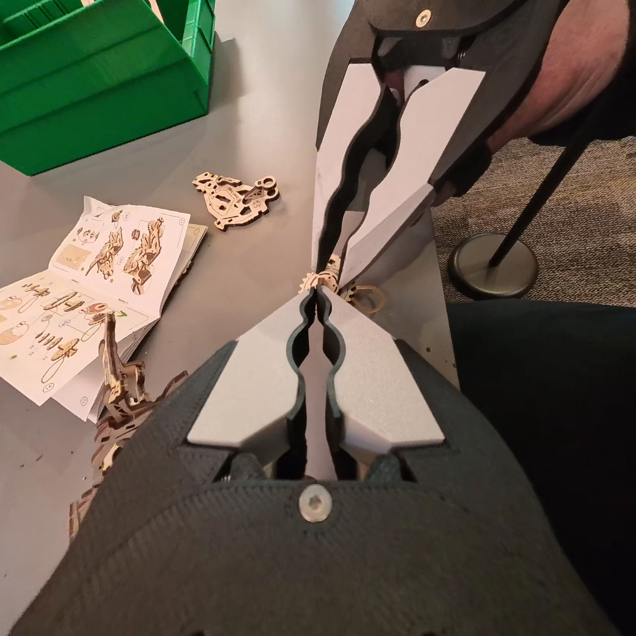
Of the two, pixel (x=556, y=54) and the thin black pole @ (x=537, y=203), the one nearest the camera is pixel (x=556, y=54).
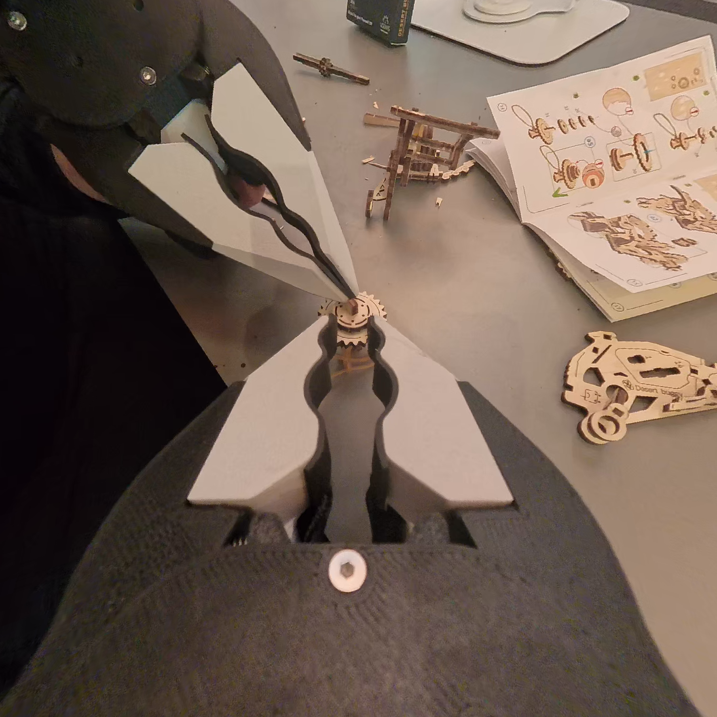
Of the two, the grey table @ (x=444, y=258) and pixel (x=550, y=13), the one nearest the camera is the grey table @ (x=444, y=258).
